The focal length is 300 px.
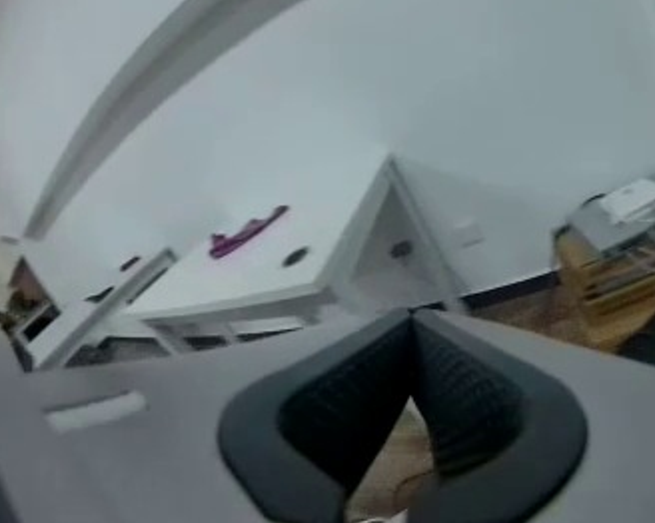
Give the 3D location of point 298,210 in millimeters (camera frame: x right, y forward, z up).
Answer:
(-87, 894, 144)

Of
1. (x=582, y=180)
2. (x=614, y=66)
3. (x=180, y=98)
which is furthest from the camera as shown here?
(x=180, y=98)

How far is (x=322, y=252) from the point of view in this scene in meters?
0.563

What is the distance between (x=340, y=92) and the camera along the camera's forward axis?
2.714 ft

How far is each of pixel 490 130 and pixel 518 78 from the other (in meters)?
0.176

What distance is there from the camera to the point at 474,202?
35.29 inches

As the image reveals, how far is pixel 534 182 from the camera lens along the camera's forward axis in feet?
2.537

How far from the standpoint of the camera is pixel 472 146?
2.565 ft

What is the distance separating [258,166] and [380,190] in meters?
0.543

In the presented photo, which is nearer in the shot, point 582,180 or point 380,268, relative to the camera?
point 582,180

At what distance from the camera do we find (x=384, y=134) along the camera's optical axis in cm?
86.2

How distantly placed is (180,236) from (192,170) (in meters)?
0.452

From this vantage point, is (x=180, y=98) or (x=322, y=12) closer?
(x=322, y=12)

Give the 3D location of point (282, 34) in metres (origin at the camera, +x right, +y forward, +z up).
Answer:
(-0.178, 0.772, 0.670)

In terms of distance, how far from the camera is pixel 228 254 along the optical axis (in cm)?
88.5

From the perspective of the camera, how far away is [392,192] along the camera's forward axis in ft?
3.100

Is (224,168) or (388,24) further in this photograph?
(224,168)

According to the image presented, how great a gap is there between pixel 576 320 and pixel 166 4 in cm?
168.9

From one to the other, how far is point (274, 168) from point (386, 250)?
1.685ft

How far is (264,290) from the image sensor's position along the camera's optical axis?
567mm

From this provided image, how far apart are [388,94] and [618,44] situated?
0.710 meters

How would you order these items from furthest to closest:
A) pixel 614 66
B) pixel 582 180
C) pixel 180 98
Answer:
1. pixel 180 98
2. pixel 582 180
3. pixel 614 66

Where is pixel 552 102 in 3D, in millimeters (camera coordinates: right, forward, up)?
(622, 604, 419)
